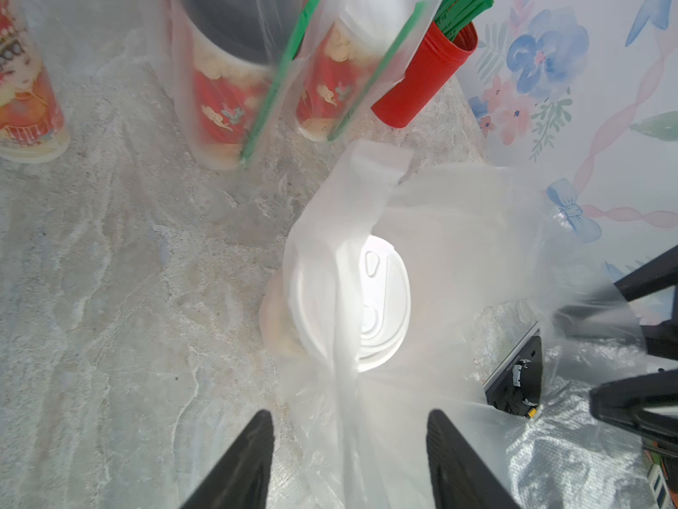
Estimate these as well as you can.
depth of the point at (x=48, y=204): 27.2 cm
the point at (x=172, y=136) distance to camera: 33.7 cm
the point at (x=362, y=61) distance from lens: 29.0 cm
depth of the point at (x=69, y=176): 28.5 cm
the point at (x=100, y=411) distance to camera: 24.9 cm
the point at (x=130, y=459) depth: 24.9 cm
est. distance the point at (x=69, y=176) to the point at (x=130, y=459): 24.6 cm
